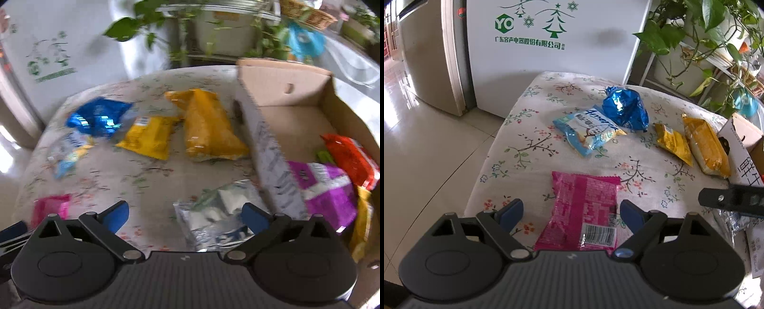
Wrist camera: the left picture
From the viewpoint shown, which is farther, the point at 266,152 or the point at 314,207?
the point at 266,152

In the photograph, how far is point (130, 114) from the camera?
0.899 feet

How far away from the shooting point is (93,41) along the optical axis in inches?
10.38

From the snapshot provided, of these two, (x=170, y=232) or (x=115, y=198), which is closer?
(x=170, y=232)

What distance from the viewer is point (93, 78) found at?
349 millimetres

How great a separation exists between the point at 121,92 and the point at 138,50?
118mm

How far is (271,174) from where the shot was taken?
154 mm

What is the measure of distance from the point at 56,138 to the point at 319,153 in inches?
16.61

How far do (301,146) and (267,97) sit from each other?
0.289 feet

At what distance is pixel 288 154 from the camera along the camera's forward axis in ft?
0.645

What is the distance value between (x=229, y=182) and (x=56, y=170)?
9.03 inches

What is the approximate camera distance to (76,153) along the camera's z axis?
0.216m

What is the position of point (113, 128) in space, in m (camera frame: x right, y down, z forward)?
(-0.101, -0.047, 0.232)

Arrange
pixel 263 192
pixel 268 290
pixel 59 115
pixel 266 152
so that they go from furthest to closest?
pixel 59 115
pixel 263 192
pixel 266 152
pixel 268 290

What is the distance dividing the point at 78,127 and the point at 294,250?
0.280 meters

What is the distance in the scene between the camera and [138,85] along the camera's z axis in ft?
1.093

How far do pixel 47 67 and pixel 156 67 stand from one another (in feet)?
1.057

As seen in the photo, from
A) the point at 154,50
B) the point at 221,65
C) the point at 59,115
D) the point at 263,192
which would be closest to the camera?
the point at 263,192

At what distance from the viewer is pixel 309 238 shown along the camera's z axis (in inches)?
2.20

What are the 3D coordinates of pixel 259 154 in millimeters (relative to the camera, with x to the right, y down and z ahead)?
(78, -9, 173)

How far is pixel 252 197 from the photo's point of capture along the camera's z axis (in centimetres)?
15.7

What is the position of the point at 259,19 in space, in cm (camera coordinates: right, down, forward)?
(12.5, -24.0, 20.4)
